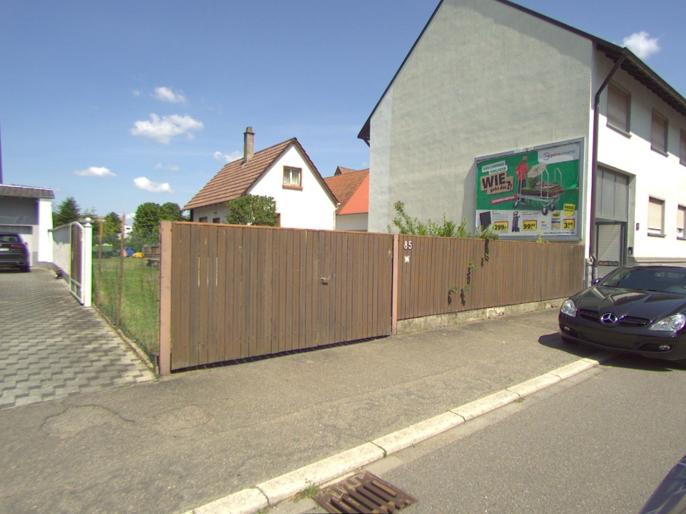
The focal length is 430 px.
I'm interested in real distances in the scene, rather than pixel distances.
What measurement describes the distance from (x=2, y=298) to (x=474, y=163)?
1424 centimetres

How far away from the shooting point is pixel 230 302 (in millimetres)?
5157

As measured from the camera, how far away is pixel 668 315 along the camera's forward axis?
559cm

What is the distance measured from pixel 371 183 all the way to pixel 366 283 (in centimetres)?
1397

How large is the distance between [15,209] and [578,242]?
25739 mm

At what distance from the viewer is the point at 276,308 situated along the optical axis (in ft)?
18.2

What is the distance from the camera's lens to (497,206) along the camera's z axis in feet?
46.9

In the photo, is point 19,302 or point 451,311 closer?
point 451,311

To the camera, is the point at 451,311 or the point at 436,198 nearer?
the point at 451,311

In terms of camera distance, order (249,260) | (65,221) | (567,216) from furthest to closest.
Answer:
(65,221), (567,216), (249,260)

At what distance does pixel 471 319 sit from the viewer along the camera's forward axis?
8318 mm

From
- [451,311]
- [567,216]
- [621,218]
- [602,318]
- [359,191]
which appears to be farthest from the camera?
[359,191]

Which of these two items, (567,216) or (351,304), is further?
(567,216)

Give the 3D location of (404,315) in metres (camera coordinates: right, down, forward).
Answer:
(1.04, 0.95, 7.13)

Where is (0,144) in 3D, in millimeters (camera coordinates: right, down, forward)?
(-22971, -7252, 28861)

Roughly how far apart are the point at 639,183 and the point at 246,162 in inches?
713

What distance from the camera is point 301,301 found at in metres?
5.76

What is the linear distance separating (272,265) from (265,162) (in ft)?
52.4

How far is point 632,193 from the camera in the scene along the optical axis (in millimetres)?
14542

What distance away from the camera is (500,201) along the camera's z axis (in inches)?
560

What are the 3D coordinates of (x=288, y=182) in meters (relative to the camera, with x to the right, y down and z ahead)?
(-2.67, -3.54, 20.97)

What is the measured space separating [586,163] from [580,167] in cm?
17

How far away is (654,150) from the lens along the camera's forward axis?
1533cm
